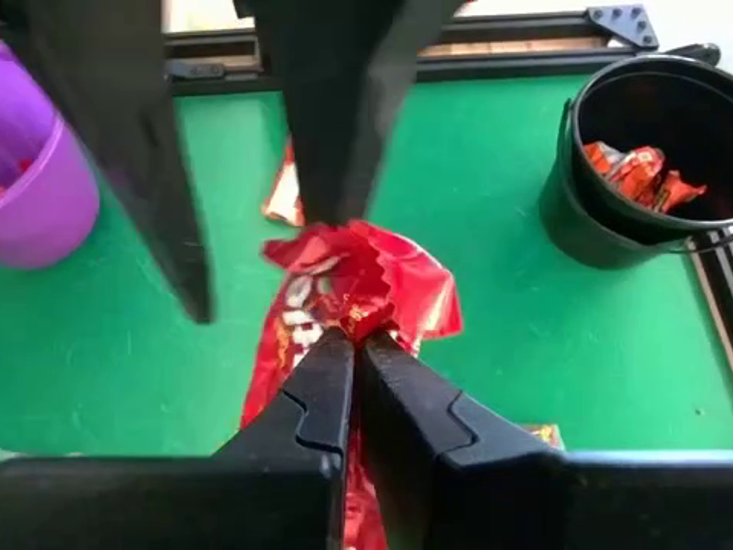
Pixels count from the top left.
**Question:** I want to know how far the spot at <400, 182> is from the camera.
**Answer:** 0.484 meters, roughly.

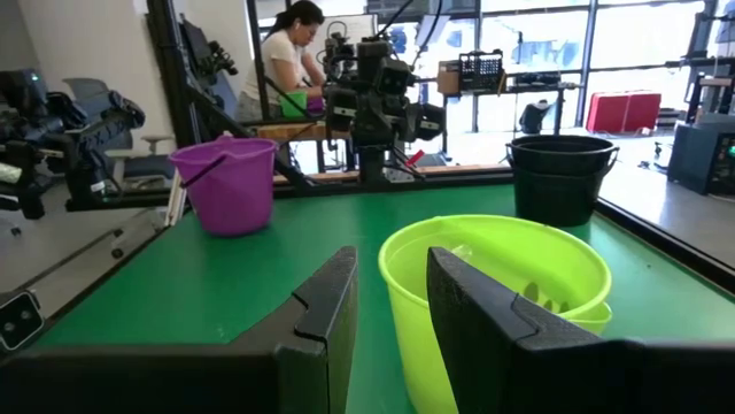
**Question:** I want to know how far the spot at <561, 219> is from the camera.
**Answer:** 0.554 meters, roughly.

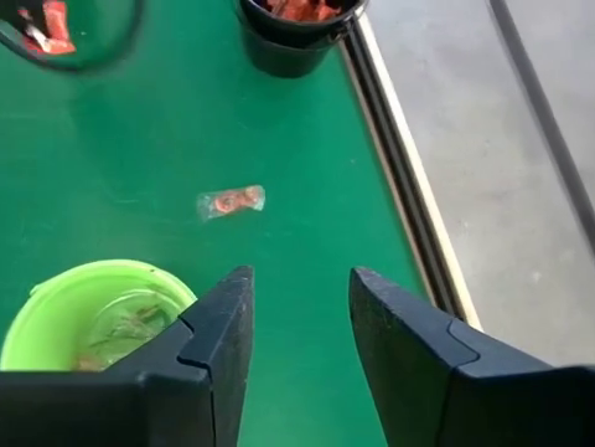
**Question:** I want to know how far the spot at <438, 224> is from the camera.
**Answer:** 0.476 meters, roughly.

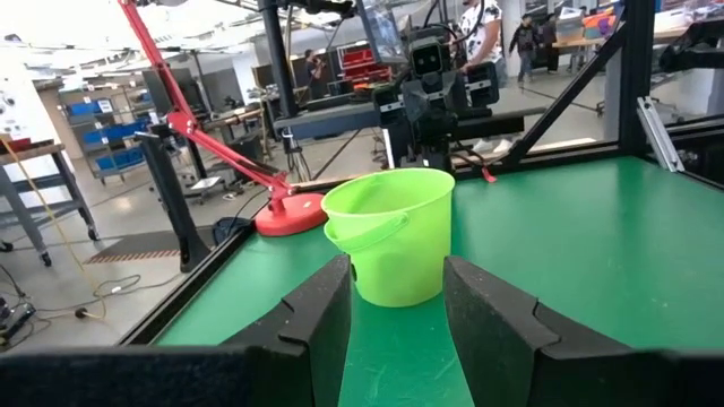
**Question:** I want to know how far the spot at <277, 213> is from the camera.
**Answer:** 0.682 meters, roughly.

